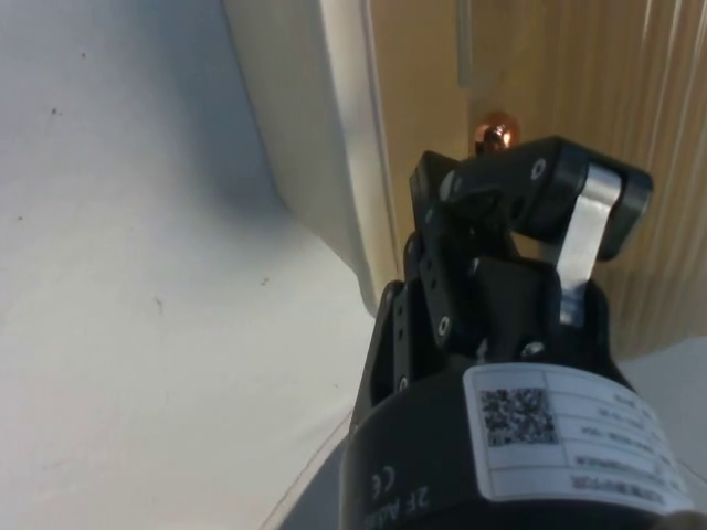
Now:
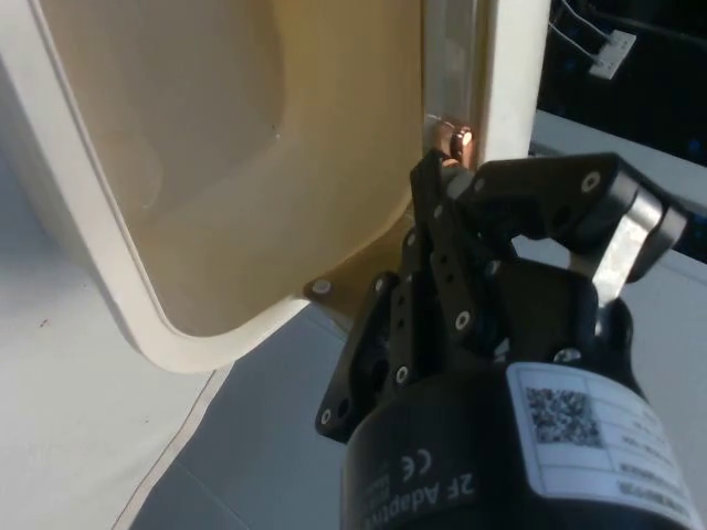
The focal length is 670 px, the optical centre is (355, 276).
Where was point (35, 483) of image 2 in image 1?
[237, 432]
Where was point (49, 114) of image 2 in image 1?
[345, 64]
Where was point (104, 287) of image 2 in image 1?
[357, 246]
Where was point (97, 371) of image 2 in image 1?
[302, 332]
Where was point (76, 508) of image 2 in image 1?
[267, 461]
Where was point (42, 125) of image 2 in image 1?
[337, 75]
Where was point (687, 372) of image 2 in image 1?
out of view
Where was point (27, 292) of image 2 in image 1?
[254, 248]
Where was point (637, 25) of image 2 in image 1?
out of view
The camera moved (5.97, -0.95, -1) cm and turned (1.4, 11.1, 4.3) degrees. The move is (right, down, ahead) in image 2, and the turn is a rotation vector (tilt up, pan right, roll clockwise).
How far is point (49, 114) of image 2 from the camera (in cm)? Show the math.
In image 1: (345, 64)
Lens distortion: small
Without the rotation = (345, 64) rotated by (-1.4, -11.1, -4.3) degrees = (198, 83)
Disparity in x = 198 − 49 = 149 px
Pixels from centre = 198 − 355 = -157 px
Depth = (focal length × move right − pixels from centre × move ahead) ÷ disparity = (670 × 5.97 − (-157) × (-1)) ÷ 149 = (3999.9 − 157) ÷ 149 = 3842.9 ÷ 149 = 25.8 cm
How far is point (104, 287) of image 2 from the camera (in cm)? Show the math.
In image 1: (357, 246)
Lens distortion: small
Without the rotation = (357, 246) rotated by (-1.4, -11.1, -4.3) degrees = (224, 267)
Disparity in x = 224 − 104 = 120 px
Pixels from centre = 224 − 355 = -131 px
Depth = (focal length × move right − pixels from centre × move ahead) ÷ disparity = (670 × 5.97 − (-131) × (-1)) ÷ 120 = (3999.9 − 131) ÷ 120 = 3868.9 ÷ 120 = 32.2 cm
